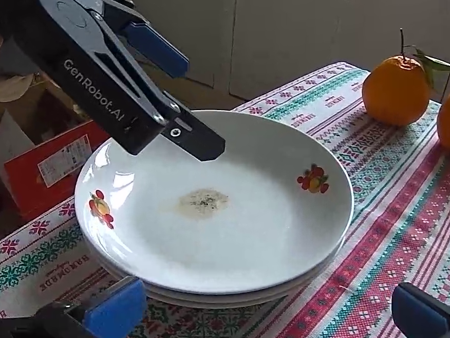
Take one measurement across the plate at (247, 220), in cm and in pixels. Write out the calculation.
Real span ≈ 17.4 cm
Edge pixels: (75, 203), (353, 203)
Apparent span = 353 - 75 = 278 px
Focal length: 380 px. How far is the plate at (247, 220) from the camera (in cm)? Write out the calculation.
Distance from the camera = focal length * real span / apparent span = 380 * 17.4 / 278 = 23.8 cm
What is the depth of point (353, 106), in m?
0.45
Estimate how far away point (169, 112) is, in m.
0.17
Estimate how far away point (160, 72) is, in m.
1.56
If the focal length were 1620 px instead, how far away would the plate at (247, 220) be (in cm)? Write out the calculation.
Distance from the camera = focal length * real span / apparent span = 1620 * 17.4 / 278 = 101.4 cm
